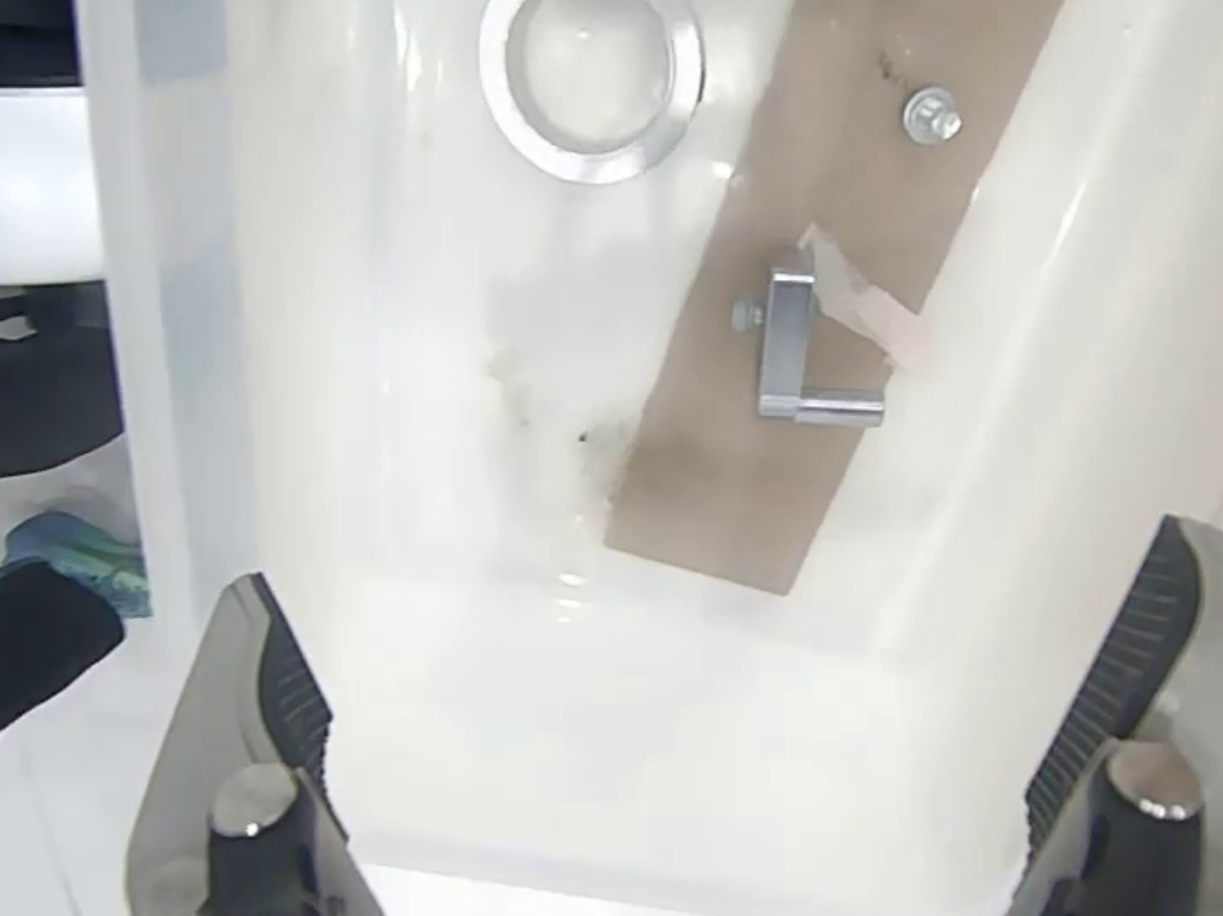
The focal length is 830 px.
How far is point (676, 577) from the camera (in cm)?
26.4
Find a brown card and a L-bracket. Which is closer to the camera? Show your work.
Brown card: pixel (731, 464), depth ≈ 24.4 cm
L-bracket: pixel (795, 364), depth ≈ 20.8 cm
Comparison: 20.8 < 24.4
Answer: L-bracket
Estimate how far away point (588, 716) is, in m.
0.294
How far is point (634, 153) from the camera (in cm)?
19.0
